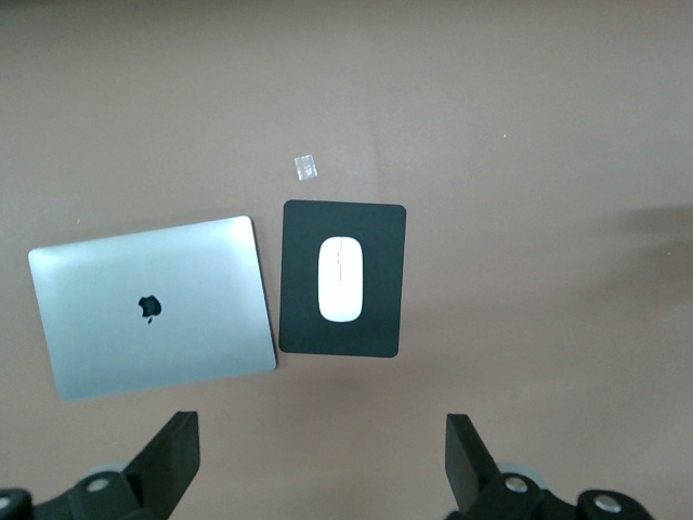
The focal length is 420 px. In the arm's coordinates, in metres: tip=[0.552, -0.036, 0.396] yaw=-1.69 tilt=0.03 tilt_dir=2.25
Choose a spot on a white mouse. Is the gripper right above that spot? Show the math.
White mouse: at (339, 277)
Going straight down, the gripper lands at: (348, 279)
Gap right in the image ≈ -0.011 m
Gap up in the image ≈ 0.002 m
Image right, in the arm's axes = (cos(yaw), sin(yaw)) = (cos(-1.69), sin(-1.69)) = (-0.119, -0.993)
Image up, in the arm's axes = (-sin(yaw), cos(yaw)) = (0.993, -0.119)
Move = gap right × image right + gap up × image up = -0.011 × (-0.119, -0.993) + 0.002 × (0.993, -0.119) = (0.003, 0.011) m
Target = tip + move = (0.552, -0.036) + (0.003, 0.011) = (0.555, -0.025) m
Length of the move = √(0.003² + 0.011²) = 0.011 m
Lined up (within 0.02 m)? 0.011 < 0.02, so yes
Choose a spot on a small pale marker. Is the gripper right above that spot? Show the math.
Small pale marker: at (308, 167)
Going straight down, the gripper lands at: (348, 279)
Gap right in the image ≈ -0.049 m
Gap up in the image ≈ 0.148 m
Image right, in the arm's axes = (cos(yaw), sin(yaw)) = (cos(-1.69), sin(-1.69)) = (-0.119, -0.993)
Image up, in the arm's axes = (-sin(yaw), cos(yaw)) = (0.993, -0.119)
Move = gap right × image right + gap up × image up = -0.049 × (-0.119, -0.993) + 0.148 × (0.993, -0.119) = (0.153, 0.031) m
Target = tip + move = (0.552, -0.036) + (0.153, 0.031) = (0.705, -0.005) m
Length of the move = √(0.153² + 0.031²) = 0.156 m
Lined up (within 0.02 m)? 0.156 ≥ 0.02, so no
